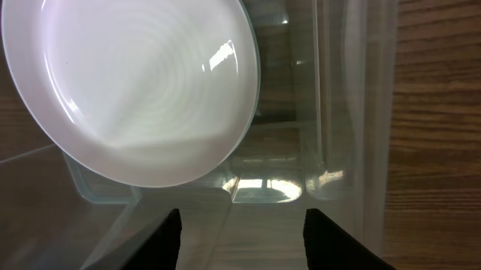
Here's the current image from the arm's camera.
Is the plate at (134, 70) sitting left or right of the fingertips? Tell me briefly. Left, no doubt.
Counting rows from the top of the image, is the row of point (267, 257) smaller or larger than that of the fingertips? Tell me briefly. The row number is larger for point (267, 257).
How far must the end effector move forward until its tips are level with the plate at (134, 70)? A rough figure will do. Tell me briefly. 0.13 m forward.
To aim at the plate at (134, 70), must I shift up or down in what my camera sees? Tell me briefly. Should be up.
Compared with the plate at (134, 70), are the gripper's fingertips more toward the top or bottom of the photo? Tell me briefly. The gripper's fingertips are nearer the bottom of the photo than the plate at (134, 70).
